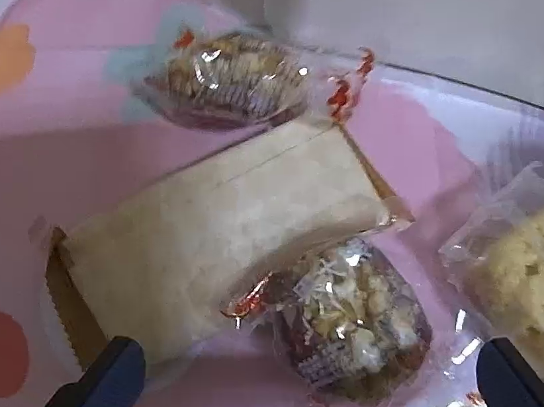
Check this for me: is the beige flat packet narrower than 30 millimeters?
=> No
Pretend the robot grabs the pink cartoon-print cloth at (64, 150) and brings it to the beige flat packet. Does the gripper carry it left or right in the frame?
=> Right
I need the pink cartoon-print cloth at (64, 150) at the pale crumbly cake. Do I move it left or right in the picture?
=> Right
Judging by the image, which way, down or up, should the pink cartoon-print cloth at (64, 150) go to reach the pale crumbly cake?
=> Down
